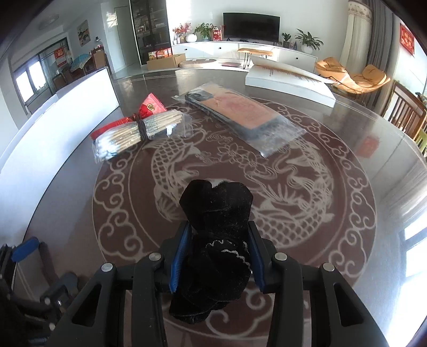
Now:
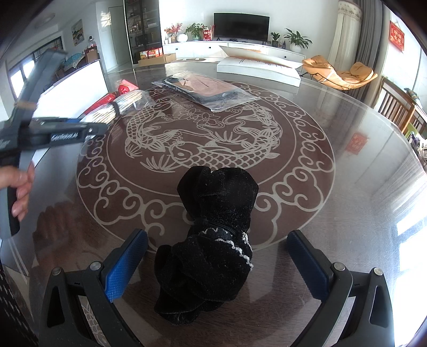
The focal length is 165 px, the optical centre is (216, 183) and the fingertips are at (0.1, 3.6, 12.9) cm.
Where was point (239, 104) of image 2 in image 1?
[287, 141]
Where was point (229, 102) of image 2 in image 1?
[276, 138]
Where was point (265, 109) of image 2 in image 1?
[312, 146]
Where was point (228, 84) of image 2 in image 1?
[266, 107]
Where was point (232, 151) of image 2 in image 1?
[290, 216]
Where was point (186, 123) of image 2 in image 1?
[230, 168]
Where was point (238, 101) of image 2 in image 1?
[285, 135]
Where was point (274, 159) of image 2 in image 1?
[330, 222]
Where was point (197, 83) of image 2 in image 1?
[233, 107]
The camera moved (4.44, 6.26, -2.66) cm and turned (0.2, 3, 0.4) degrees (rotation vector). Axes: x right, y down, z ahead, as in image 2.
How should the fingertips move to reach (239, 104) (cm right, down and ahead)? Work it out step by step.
Same point in image 1: (287, 141)
Lens distortion: too large to triangulate
Depth ≈ 21.7 cm
Right of the camera ≈ 3.3 cm
Down from the camera ≈ -11.4 cm
Offset = (right, down, depth) - fingertips = (3.3, -11.4, 21.7) - (0.1, 3.6, 12.9) = (3.2, -15.0, 8.8) cm
Between the fingers? no
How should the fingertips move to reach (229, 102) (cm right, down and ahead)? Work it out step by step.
Same point in image 1: (276, 138)
Lens distortion: too large to triangulate
Depth ≈ 21.6 cm
Right of the camera ≈ 1.8 cm
Down from the camera ≈ -11.6 cm
Offset = (right, down, depth) - fingertips = (1.8, -11.6, 21.6) - (0.1, 3.6, 12.9) = (1.7, -15.2, 8.7) cm
Between the fingers? no
